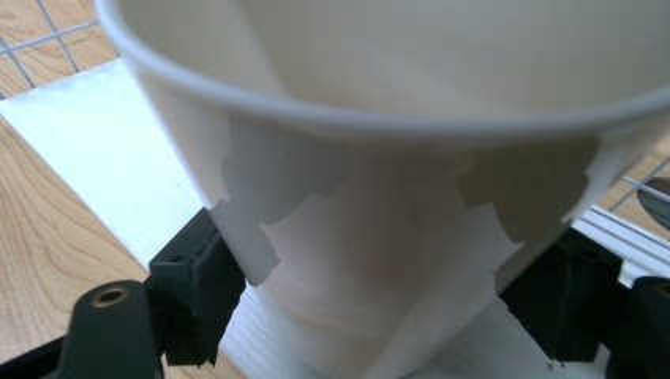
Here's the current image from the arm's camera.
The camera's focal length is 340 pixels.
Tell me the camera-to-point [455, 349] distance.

116 mm

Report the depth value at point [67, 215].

159 mm

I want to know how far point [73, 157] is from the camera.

163 mm

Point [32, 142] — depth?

168 mm

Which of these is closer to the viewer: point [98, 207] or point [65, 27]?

point [98, 207]

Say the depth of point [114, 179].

155 mm

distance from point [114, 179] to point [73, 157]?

28 mm

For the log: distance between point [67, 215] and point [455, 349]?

176 mm

